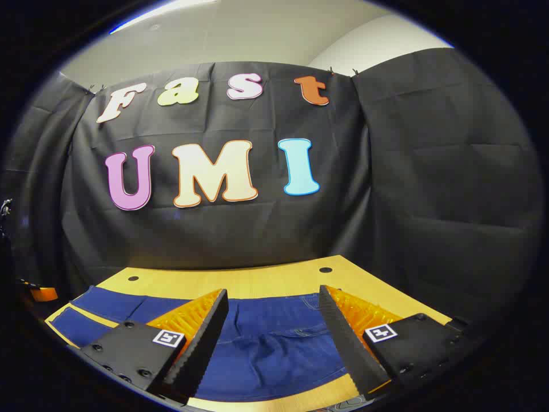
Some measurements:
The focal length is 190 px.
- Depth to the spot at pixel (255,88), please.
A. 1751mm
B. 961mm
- B
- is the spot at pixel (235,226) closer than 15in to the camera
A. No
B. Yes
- A
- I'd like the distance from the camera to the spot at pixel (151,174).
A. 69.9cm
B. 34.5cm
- A
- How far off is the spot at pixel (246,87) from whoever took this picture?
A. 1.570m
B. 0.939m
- B
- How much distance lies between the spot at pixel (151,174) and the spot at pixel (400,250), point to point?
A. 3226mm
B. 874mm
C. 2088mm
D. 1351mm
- D
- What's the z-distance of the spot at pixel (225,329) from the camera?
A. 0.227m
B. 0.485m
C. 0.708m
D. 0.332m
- D
